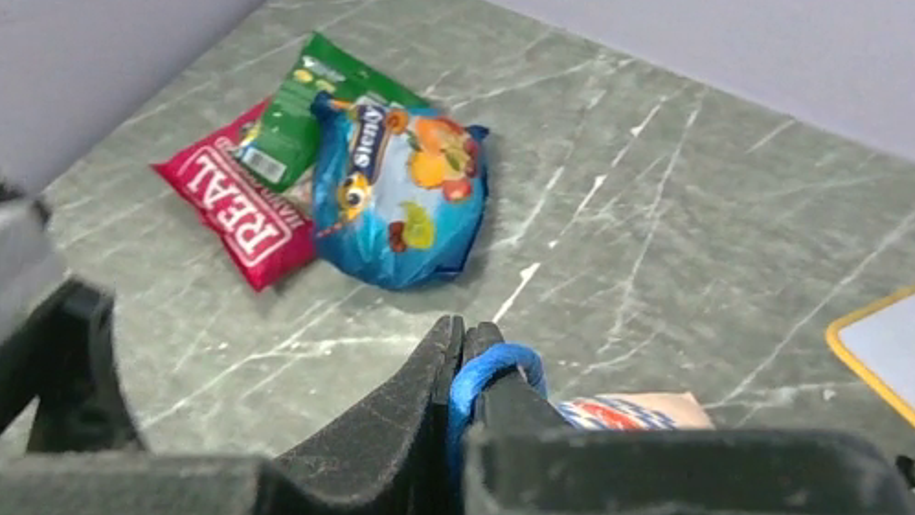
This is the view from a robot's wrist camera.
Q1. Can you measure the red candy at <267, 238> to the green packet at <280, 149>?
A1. Approx. 8.2 cm.

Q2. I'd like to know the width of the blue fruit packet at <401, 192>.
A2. Approx. 15.6 cm.

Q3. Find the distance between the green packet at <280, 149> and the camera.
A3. Approx. 66.3 cm.

